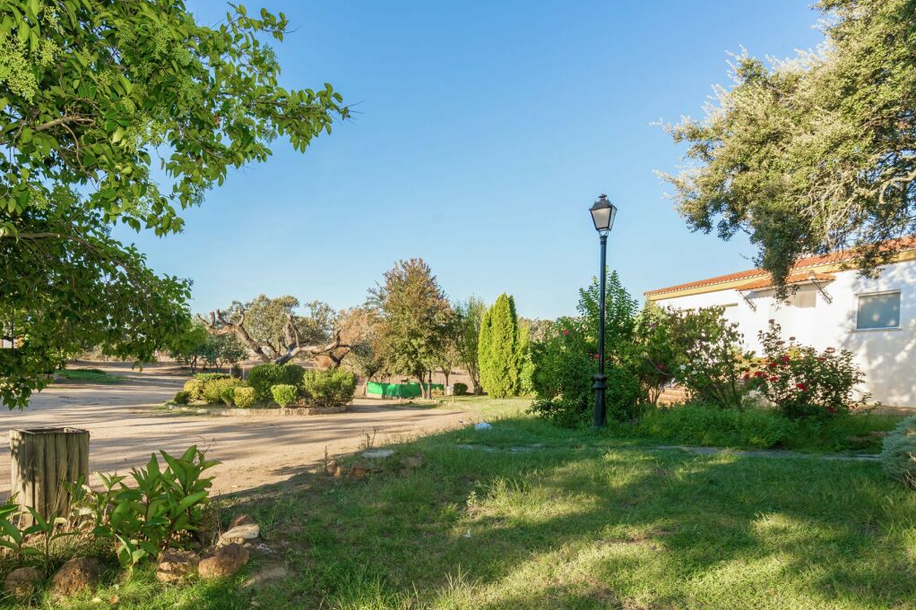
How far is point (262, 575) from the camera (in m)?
3.568
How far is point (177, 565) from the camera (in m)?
3.561
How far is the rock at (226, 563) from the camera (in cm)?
357.8
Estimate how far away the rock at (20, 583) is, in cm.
337.1
